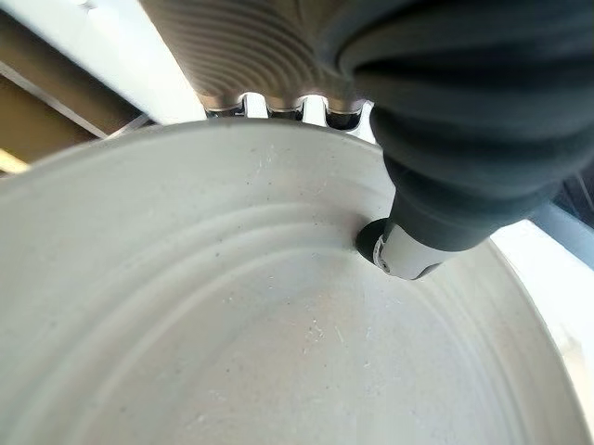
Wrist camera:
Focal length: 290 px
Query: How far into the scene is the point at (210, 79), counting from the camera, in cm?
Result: 9.2 centimeters
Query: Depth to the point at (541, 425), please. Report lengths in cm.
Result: 14.1 centimeters
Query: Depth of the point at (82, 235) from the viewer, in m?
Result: 0.082 meters
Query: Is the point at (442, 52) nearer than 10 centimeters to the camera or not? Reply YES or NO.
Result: YES
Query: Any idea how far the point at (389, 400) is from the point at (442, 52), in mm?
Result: 123 millimeters
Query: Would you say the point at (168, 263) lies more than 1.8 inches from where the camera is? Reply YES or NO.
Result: YES
